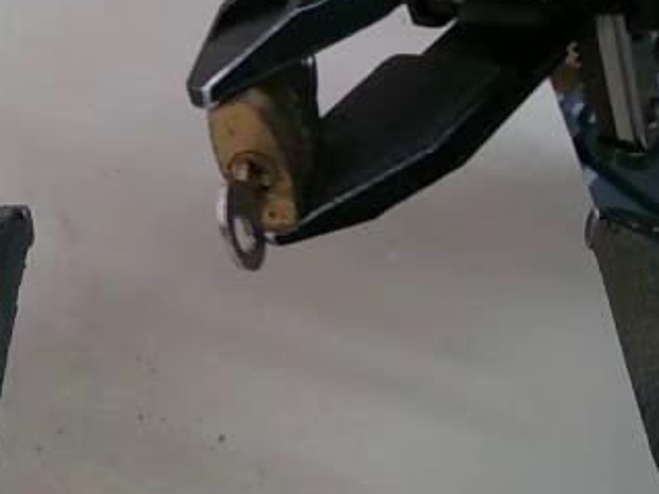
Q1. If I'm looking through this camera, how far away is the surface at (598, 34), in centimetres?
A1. Close to 15.3 centimetres.

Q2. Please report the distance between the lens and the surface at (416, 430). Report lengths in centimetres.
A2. Around 21.8 centimetres.

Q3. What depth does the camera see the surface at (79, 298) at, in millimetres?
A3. It's roughly 200 millimetres from the lens.

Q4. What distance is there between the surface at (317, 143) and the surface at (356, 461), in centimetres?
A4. ~10.1 centimetres

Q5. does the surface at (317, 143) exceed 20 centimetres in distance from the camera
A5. nope

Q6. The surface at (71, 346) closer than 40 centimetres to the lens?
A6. yep

